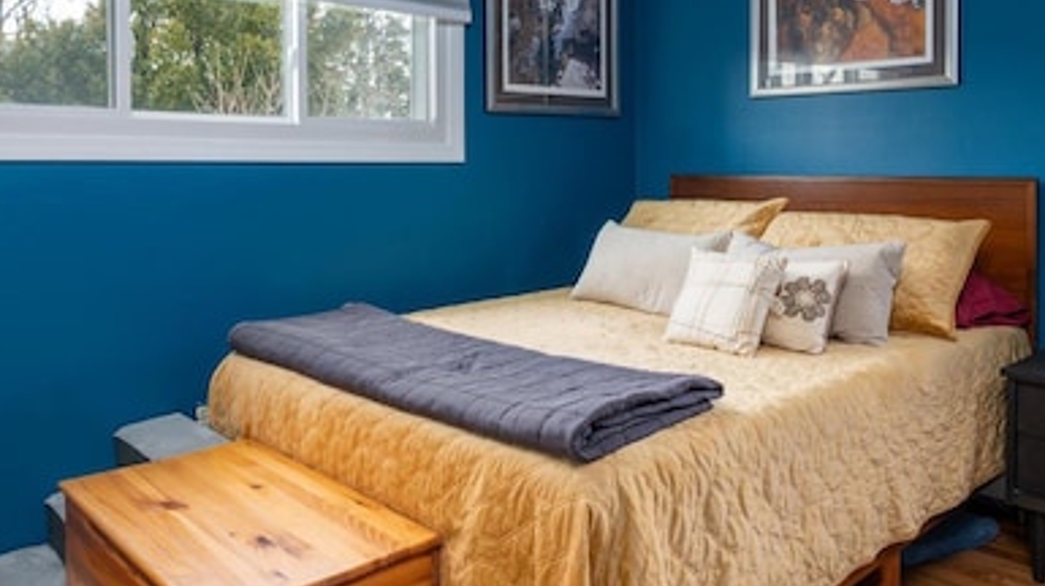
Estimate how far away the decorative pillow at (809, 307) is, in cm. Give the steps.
Endpoints: (814, 260), (791, 352)
Actual size ≈ 26.9 cm
Size in the image = √((814 - 791)² + (352 - 260)²) = 95 px
Focal length ≈ 850 px
Depth = focal length · actual size / size in the image = 850 · 26.9 / 95 = 240.7 cm
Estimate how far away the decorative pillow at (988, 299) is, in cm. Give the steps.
Endpoints: (954, 311), (1030, 311)
Actual size ≈ 24.8 cm
Size in the image = 1030 - 954 = 76 px
Depth = focal length · actual size / size in the image = 850 · 24.8 / 76 = 277.4 cm
